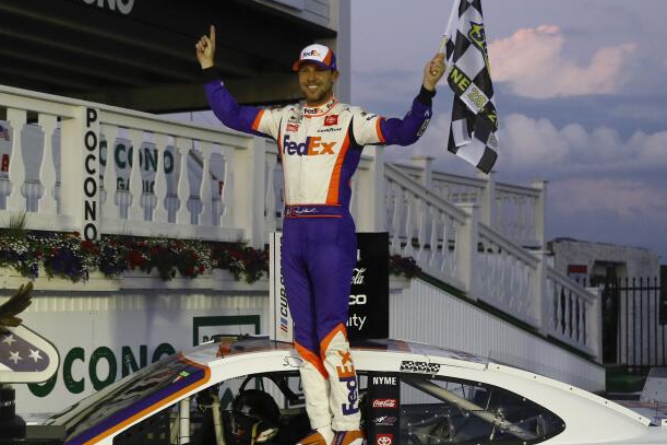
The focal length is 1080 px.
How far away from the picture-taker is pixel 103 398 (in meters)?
5.19

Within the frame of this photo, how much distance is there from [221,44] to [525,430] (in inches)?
540

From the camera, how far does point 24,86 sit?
21.7 metres

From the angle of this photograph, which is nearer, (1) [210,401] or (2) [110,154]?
(1) [210,401]

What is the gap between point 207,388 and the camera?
4882mm

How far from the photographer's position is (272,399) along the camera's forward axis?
5402mm

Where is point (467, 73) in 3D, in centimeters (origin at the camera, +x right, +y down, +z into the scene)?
(110, -122, 893)

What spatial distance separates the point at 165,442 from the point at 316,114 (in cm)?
190

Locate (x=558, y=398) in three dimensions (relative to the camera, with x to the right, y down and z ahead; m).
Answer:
(1.07, 0.83, 5.18)

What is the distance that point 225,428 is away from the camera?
502cm

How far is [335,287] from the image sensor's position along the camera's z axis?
5384 mm

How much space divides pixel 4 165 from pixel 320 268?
17.8 feet

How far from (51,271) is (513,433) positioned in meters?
4.11

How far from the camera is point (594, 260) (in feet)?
88.1

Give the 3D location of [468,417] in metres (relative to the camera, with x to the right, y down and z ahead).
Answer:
(0.64, 0.91, 5.12)

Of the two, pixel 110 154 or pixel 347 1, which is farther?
pixel 347 1

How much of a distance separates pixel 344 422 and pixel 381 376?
29 centimetres

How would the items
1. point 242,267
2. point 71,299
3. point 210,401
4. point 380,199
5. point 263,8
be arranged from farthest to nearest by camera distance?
1. point 263,8
2. point 380,199
3. point 242,267
4. point 71,299
5. point 210,401

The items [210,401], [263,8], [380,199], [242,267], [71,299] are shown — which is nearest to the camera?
[210,401]

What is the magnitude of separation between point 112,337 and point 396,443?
413 cm

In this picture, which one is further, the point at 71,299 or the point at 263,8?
the point at 263,8

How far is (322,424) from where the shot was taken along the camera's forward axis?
5090mm

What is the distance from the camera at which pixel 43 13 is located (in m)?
14.7
